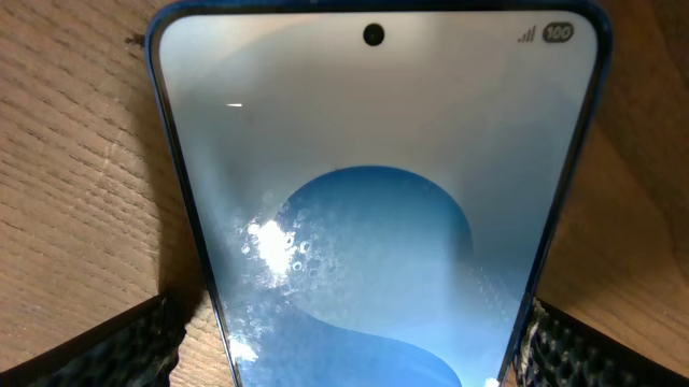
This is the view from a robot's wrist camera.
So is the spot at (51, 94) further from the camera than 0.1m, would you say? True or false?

false

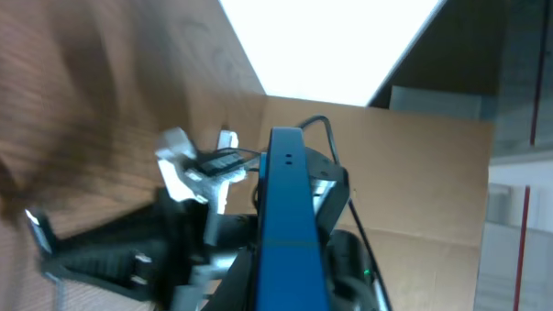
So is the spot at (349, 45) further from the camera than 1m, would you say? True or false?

false

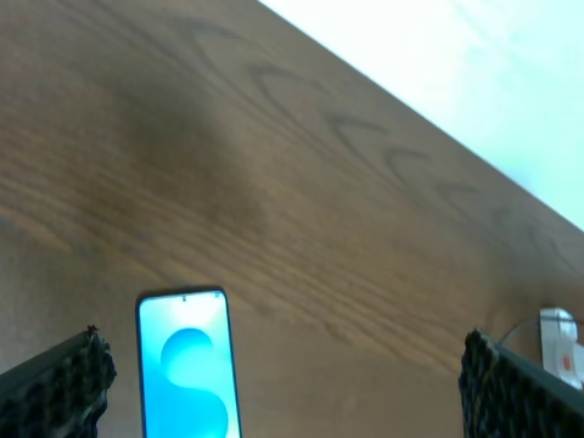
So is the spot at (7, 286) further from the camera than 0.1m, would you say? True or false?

true

